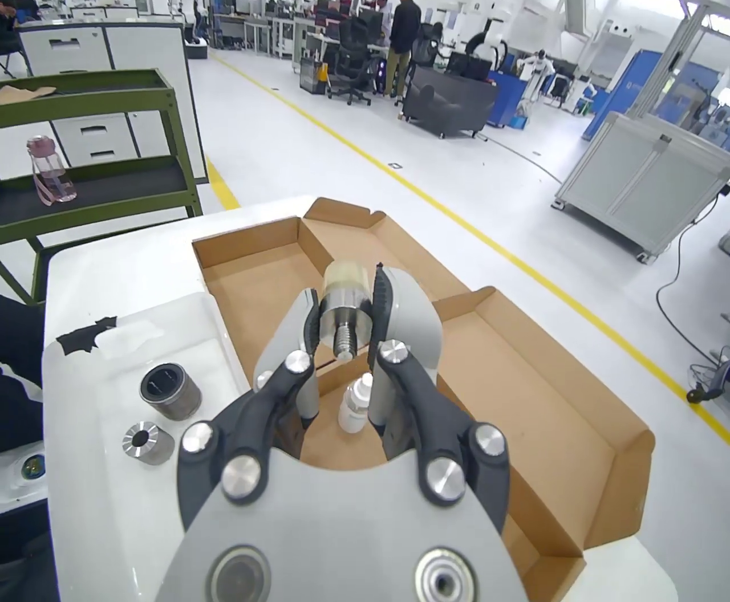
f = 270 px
(1) Is the spot at (x=386, y=196) at less than 86 centimeters from the camera? Reply YES or NO.
Solution: NO
(2) Is the spot at (x=279, y=466) at less than 4 centimeters from the camera? Reply YES or NO.
Solution: NO
(3) Is the green cart at (x=97, y=111) at less than 200 centimeters from the camera? Reply YES or NO.
Solution: YES
(4) Is the spot at (x=480, y=72) at less than 600 centimeters from the camera? Reply YES or NO.
Solution: YES
